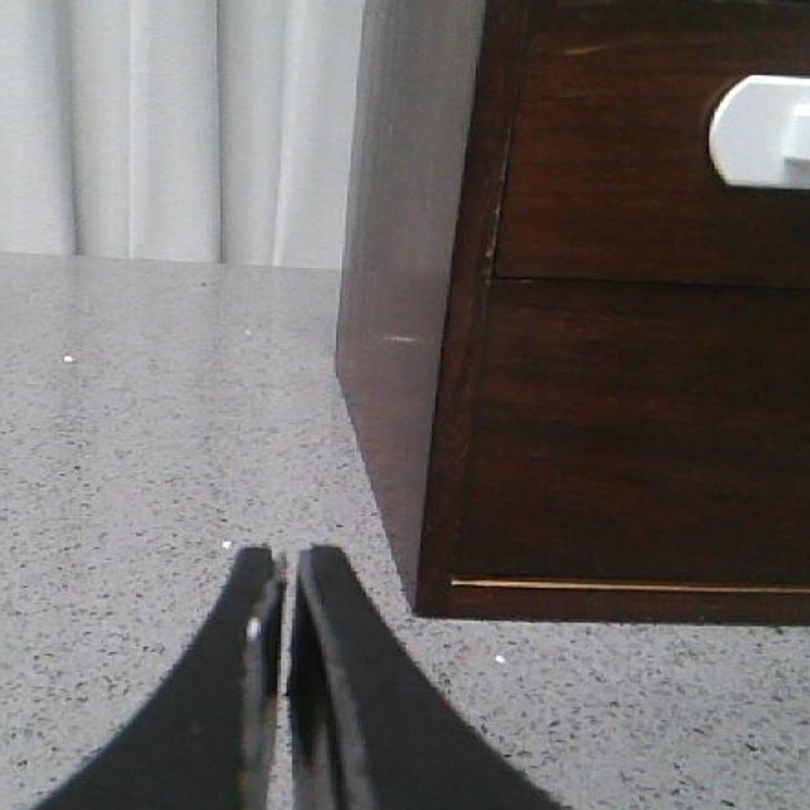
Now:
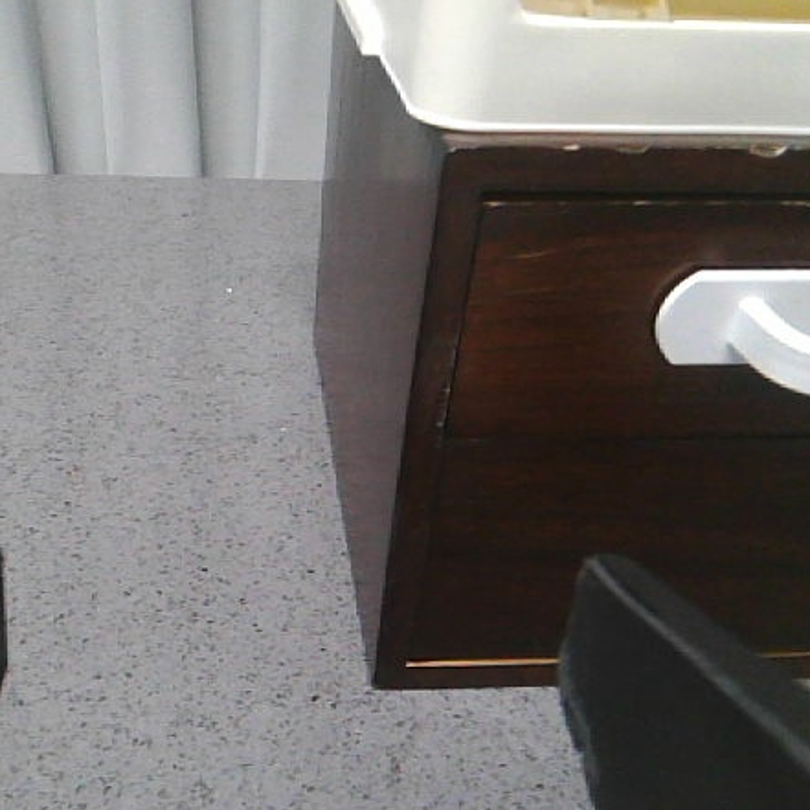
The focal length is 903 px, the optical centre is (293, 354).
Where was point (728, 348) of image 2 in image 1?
[785, 162]
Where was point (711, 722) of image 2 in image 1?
on the gripper
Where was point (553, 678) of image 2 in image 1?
[617, 611]
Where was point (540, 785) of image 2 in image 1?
[615, 703]
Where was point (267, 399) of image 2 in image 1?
[287, 404]
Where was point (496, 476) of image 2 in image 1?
[549, 326]
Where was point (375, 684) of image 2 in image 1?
[416, 612]
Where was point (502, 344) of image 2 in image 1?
[553, 157]
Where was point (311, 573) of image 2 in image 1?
[339, 527]
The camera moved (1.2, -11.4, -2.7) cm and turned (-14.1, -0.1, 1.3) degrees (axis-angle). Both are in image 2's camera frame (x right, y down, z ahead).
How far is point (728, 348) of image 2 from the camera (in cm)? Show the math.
In image 1: (785, 162)
Lens distortion: small
With the camera's turn undone = (785, 162) rotated by (14.1, 0.1, -1.3) degrees = (824, -102)
Disparity in y = -102 - 348 = -450 px
Pixels from centre = -102 - 354 = -456 px
Depth = (focal length * move down - pixels from centre * move ahead) / disparity = (903 * (-11.4) - (-456) * (-2.7)) / (-450) = (-10294.2 - 1231.2) / (-450) = -11525.4 / (-450) = 25.6 cm
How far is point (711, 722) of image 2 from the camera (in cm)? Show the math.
In image 1: it moves with the camera, so can't triangulate
Depth ~ 8.2 cm
